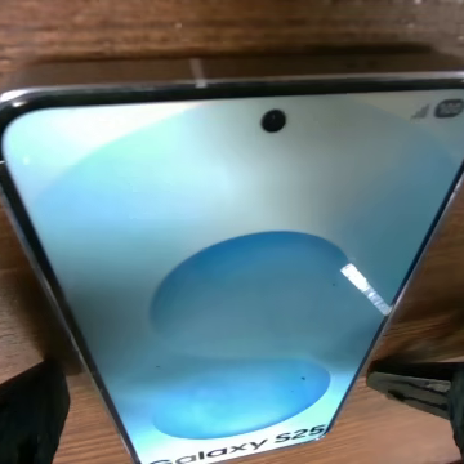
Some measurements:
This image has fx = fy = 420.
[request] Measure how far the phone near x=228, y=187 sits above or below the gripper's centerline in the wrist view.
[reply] You need 51 mm up.
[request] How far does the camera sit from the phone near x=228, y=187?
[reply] 62 mm.
